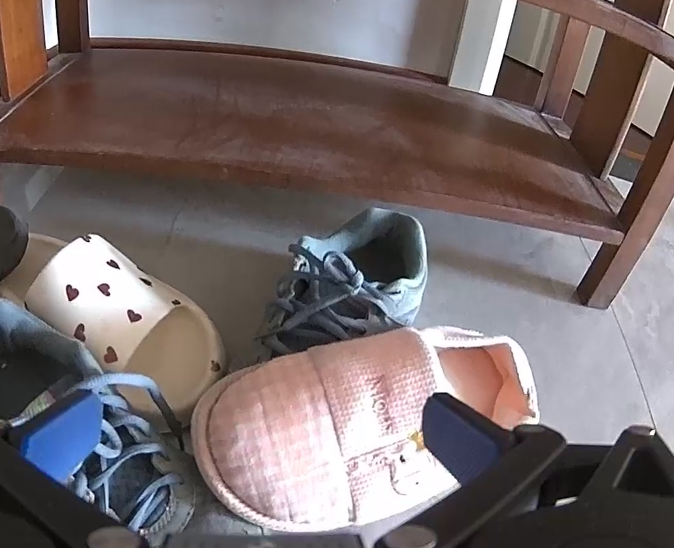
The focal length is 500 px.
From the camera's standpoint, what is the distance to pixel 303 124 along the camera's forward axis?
1.483ft

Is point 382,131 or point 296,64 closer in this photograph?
point 382,131

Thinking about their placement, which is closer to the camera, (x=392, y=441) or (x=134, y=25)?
(x=392, y=441)

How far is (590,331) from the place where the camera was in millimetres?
463

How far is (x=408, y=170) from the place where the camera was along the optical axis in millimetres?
419

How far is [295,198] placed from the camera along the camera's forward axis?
53.9 cm

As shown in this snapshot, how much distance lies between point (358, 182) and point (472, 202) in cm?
9.7

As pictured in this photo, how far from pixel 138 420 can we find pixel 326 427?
0.301 feet

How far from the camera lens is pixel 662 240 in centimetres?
64.5

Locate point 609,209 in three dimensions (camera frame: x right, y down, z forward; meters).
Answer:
(0.279, -0.065, 0.454)

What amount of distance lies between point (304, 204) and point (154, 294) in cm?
24.7

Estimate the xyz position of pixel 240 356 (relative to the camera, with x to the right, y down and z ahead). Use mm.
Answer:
(-71, 62, 368)

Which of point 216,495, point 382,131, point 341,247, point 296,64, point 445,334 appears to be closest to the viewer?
point 216,495

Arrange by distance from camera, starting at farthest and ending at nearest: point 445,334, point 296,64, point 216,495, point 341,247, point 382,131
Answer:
point 296,64 > point 382,131 > point 341,247 > point 445,334 > point 216,495

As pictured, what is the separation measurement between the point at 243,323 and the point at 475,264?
0.822ft

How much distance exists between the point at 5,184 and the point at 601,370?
638mm

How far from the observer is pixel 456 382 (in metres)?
0.317

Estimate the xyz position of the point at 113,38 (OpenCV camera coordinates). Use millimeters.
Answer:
(-320, -354, 633)

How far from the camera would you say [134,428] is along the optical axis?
0.738ft

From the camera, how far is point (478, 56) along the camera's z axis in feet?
2.131

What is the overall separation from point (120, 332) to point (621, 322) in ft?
1.597

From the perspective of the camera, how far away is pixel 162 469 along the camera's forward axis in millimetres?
227

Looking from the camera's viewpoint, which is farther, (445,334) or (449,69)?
(449,69)
